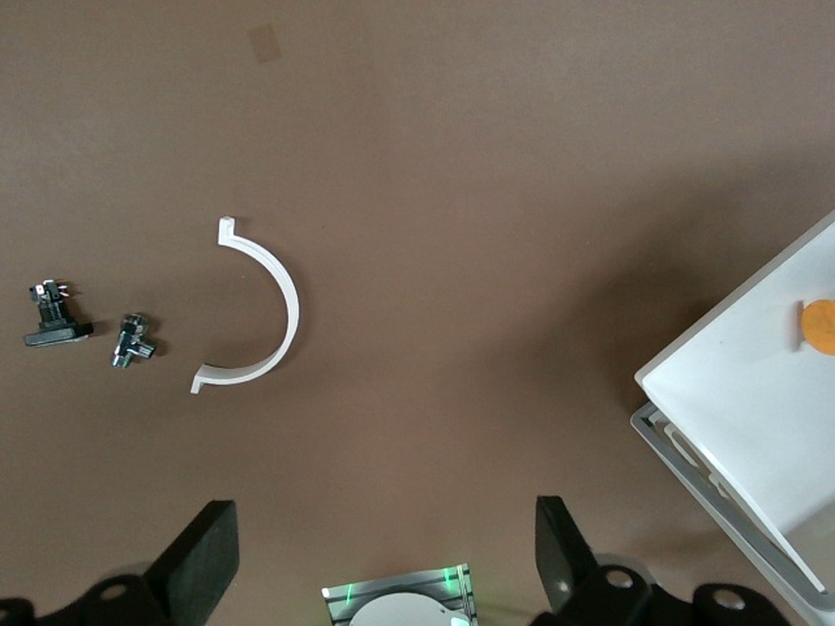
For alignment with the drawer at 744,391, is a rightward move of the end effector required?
yep
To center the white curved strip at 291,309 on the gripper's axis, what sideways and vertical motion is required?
Shift 12.6 cm to the left and 3.9 cm up.
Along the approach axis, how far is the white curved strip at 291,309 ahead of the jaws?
I'd say 36.8 cm.
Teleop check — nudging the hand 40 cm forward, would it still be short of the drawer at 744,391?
nope
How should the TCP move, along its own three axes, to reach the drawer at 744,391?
The TCP reaches the drawer at 744,391 after a tool-frame translation of 28.6 cm to the right, 2.4 cm down and 26.5 cm forward.
